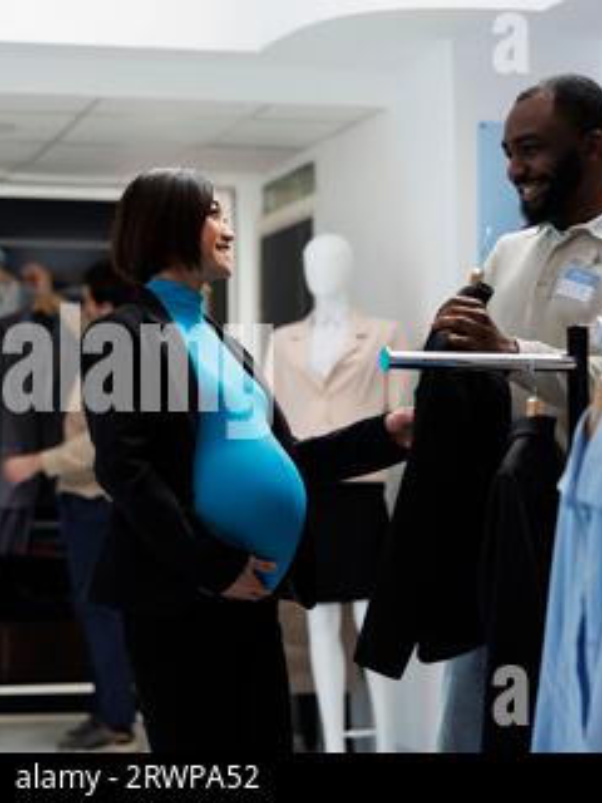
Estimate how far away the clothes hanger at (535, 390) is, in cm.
245.1
